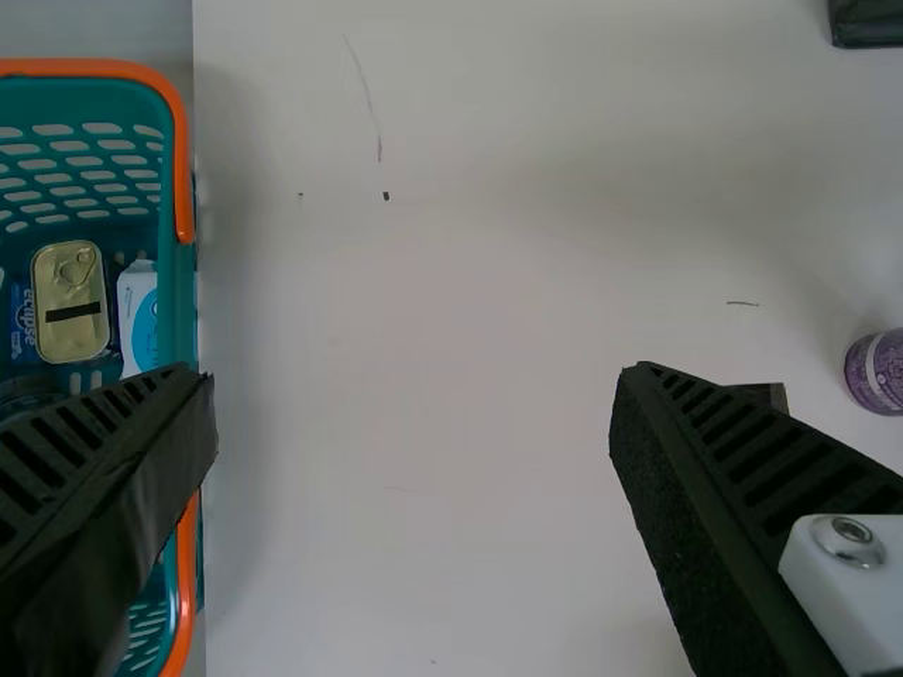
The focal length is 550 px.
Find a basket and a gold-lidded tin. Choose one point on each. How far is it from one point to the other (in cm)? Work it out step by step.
Basket: pixel (95, 168), depth ≈ 42.1 cm
Gold-lidded tin: pixel (67, 268), depth ≈ 44.6 cm
Difference in the image plane ≈ 8.5 cm
Depth difference = 44.6 − 42.1 = 2.5 cm
Total distance = √(difference in the image plane² + depth difference²) = √(8.5² + 2.5²) = 8.9 cm
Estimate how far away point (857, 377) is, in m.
0.361
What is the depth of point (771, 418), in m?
0.090
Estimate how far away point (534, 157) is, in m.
0.391
